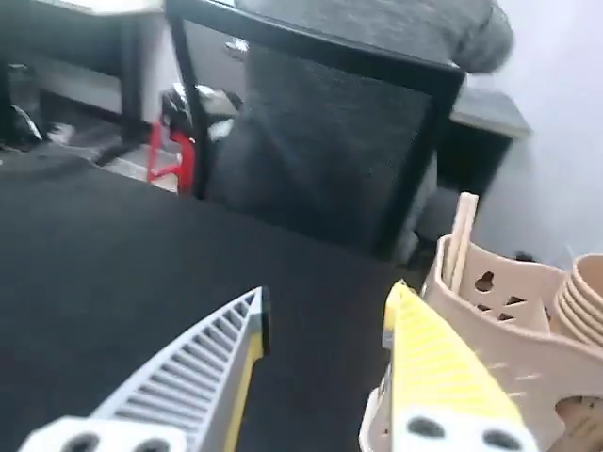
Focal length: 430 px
Work out how far the dark chair located at (x=320, y=151) is from the camera's viewpoint. In inches, please. -> 26.9 inches.
is point (x=256, y=370) further away than 32 inches from cam -> No.
please estimate depth for the basket located at (x=510, y=339)
In inches, please. -> 8.8 inches.
How far is point (x=548, y=28) from me, looking through this camera in inches? -> 50.3 inches.
What is the depth value of point (x=131, y=146) in inches? -> 82.6 inches.
Which one is less deep in the scene, point (x=578, y=339) or point (x=403, y=83)? -> Point (x=578, y=339).
